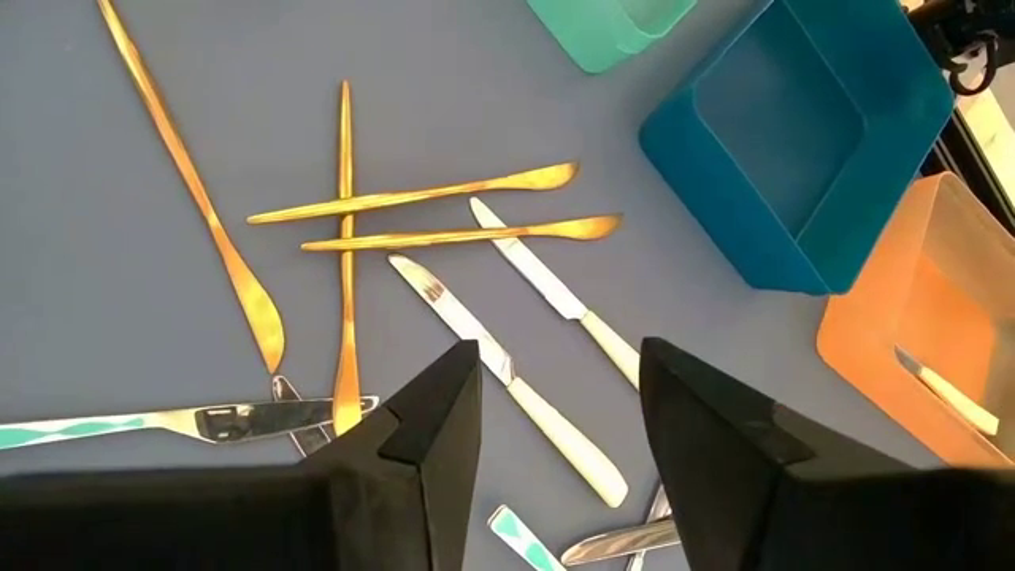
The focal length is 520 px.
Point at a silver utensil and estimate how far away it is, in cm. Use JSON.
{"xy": [576, 446], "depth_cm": 32.8}
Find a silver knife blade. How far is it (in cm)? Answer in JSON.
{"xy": [614, 544], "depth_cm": 33.7}
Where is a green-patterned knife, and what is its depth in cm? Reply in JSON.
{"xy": [505, 524], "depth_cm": 31.0}
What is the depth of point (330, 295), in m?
0.290
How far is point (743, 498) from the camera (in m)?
0.067
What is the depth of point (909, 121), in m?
0.465
